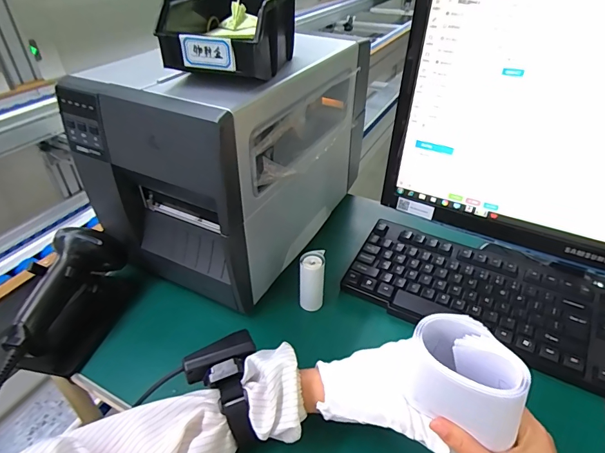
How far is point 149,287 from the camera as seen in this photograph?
63.3cm

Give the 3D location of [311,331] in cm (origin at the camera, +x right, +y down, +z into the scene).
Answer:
(1.3, 14.8, 55.3)

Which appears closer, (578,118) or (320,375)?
(320,375)

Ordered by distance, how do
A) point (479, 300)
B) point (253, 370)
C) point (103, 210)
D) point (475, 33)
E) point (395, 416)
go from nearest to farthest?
point (395, 416) → point (253, 370) → point (475, 33) → point (479, 300) → point (103, 210)

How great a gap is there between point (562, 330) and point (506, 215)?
6.00 inches

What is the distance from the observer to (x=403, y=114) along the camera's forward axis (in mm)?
528

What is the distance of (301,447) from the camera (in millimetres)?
396

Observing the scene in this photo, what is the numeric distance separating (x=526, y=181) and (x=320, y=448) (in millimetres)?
390

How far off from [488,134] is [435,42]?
0.126 m

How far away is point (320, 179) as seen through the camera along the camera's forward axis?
602mm

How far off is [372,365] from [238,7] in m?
0.416

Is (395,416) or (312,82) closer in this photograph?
(395,416)

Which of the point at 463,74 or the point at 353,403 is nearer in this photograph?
the point at 353,403

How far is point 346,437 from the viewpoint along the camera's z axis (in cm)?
40.0

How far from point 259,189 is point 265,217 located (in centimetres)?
5.8

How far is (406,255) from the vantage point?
57.8cm

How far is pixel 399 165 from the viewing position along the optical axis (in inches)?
21.99

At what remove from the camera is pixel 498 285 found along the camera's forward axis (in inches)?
20.59

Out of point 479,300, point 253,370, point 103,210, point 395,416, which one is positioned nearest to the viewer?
point 395,416

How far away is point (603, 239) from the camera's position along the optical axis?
1.533 feet

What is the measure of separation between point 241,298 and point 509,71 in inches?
16.41

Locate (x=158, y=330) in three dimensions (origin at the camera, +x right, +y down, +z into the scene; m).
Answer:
(-0.230, 0.166, 0.625)

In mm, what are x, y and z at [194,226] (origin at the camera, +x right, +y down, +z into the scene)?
(-142, 0, 513)
